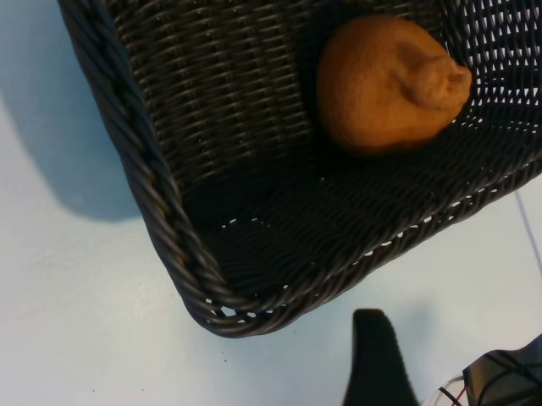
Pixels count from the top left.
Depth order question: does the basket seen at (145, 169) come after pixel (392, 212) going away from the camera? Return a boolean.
False
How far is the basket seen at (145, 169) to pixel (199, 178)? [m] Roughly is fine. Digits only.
0.05
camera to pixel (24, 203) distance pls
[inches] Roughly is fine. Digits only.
6
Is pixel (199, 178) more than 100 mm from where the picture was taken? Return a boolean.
True
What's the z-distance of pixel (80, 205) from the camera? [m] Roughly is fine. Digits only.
0.16
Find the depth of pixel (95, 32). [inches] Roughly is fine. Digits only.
5
